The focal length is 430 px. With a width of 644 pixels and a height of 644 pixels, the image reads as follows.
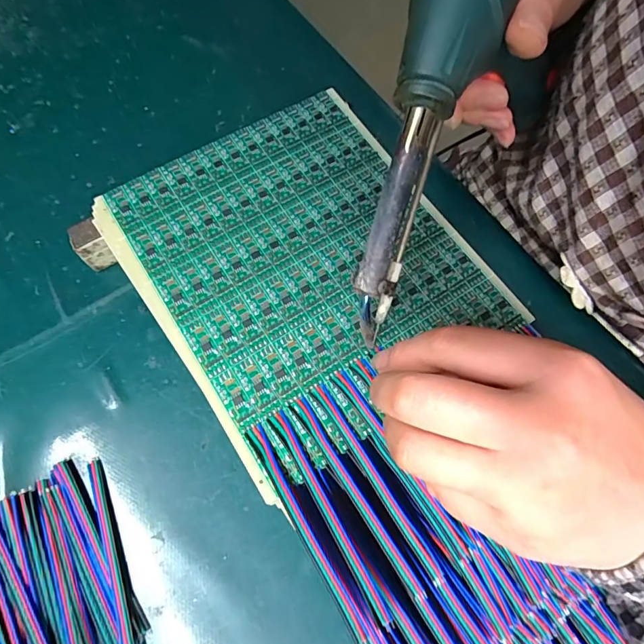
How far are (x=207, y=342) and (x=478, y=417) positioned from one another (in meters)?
0.137

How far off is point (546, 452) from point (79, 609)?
21.9 cm

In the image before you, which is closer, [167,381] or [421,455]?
[421,455]

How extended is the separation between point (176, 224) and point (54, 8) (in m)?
0.288

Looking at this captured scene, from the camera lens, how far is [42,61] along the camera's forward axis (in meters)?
0.345

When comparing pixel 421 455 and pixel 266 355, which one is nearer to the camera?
pixel 421 455

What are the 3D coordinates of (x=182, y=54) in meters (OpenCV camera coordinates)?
(-0.115, -0.221, 0.351)

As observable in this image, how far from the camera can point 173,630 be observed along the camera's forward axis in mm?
203

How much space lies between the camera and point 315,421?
205mm

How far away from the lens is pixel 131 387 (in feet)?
0.809

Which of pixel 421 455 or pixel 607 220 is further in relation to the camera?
pixel 607 220

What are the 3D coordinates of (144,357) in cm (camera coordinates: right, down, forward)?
(-10.7, 2.1, 25.4)

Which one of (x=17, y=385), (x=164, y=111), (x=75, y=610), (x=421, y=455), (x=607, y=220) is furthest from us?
(x=164, y=111)

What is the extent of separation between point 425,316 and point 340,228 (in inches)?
2.77

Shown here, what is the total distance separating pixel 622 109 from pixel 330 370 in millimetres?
187

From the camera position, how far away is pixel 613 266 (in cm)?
22.6

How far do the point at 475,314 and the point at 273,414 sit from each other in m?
0.118

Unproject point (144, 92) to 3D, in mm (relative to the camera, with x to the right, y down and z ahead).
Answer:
(-139, -180, 333)

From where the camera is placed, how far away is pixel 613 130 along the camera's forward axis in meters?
0.208

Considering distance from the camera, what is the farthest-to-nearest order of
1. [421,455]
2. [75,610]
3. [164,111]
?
[164,111] > [75,610] > [421,455]

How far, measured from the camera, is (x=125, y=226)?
0.240 metres

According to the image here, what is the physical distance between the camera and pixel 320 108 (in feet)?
0.905

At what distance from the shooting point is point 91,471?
230 mm
